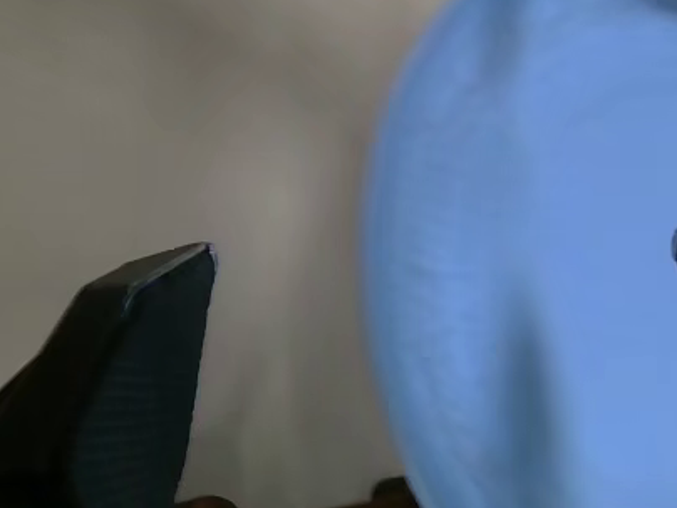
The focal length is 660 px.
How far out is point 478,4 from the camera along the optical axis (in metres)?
0.152

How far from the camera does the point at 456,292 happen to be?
0.139 m

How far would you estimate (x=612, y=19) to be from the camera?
0.168 m

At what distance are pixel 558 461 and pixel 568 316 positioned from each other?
1.22 inches

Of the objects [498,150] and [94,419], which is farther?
[498,150]

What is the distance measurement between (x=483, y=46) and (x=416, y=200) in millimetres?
44

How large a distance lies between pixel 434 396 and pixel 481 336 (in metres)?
0.018

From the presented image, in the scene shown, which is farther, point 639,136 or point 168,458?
point 639,136

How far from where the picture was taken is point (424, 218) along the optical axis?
14.0 centimetres

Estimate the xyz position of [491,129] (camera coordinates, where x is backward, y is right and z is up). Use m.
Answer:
(-0.153, 0.036, 0.029)

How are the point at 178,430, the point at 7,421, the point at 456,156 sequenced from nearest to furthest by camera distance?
the point at 7,421 < the point at 178,430 < the point at 456,156

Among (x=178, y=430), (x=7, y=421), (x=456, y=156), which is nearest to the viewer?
(x=7, y=421)

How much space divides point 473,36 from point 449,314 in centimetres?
6.6

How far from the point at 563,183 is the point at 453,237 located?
35 mm

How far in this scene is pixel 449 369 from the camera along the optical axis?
5.20 inches

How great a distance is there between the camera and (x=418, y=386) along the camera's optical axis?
0.418 ft

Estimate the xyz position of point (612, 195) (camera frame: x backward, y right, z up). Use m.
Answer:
(-0.157, 0.067, 0.014)

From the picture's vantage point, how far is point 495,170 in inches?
5.97

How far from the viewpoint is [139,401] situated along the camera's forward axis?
0.073 meters

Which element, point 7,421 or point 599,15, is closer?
point 7,421

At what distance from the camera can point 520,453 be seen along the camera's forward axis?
0.132 m

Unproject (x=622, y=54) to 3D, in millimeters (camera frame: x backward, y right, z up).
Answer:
(-169, 76, 53)
